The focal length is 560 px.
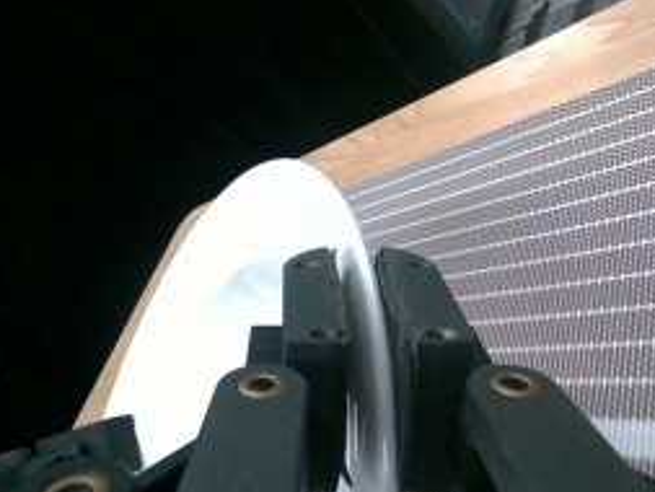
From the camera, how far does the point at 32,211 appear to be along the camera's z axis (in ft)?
3.62

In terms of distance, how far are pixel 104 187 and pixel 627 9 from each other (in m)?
1.12

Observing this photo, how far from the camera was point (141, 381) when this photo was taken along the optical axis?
20.9 centimetres

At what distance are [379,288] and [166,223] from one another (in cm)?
125.8

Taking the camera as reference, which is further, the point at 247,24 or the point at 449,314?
the point at 247,24

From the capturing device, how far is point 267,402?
65 millimetres

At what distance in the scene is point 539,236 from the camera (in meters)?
0.23

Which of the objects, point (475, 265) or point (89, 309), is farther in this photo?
point (89, 309)

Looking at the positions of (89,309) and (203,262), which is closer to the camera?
(203,262)

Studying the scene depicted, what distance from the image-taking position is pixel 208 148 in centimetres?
136.9

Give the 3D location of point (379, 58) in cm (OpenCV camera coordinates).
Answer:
(12.2, -44.7, 135.9)

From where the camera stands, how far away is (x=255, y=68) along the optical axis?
4.624 feet

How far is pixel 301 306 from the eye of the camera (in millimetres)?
84

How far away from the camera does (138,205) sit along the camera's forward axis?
4.107 feet

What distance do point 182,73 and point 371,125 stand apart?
1.05 metres

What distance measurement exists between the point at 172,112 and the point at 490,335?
1225 mm

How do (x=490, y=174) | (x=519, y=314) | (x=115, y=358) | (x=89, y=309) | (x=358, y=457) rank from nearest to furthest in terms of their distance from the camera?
(x=358, y=457) < (x=519, y=314) < (x=490, y=174) < (x=115, y=358) < (x=89, y=309)

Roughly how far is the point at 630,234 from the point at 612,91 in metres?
0.08

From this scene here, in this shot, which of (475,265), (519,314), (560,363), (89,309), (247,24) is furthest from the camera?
(247,24)

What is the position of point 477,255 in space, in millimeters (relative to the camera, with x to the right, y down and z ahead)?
(66, 4, 249)

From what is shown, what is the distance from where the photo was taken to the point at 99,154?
3.939 feet

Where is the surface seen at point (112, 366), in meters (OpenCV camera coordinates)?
(-0.201, 0.113, 0.517)
